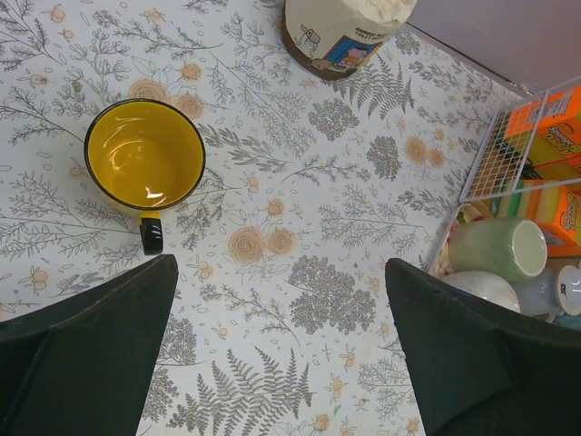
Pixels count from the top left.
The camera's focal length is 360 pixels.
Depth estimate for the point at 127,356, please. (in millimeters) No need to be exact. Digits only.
104
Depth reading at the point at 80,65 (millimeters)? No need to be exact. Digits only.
337
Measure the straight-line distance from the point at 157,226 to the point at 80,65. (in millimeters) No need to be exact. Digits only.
189
